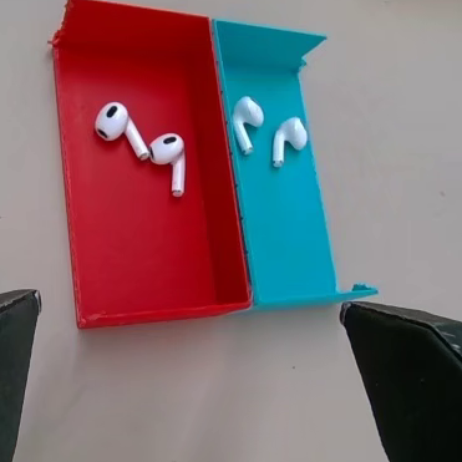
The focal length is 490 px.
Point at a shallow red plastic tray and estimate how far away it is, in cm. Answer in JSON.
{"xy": [157, 255], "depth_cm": 24.6}
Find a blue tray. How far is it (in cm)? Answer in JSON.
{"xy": [282, 208], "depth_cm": 27.7}
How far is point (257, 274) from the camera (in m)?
0.26
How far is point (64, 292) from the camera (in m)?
0.23
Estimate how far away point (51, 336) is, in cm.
22.4
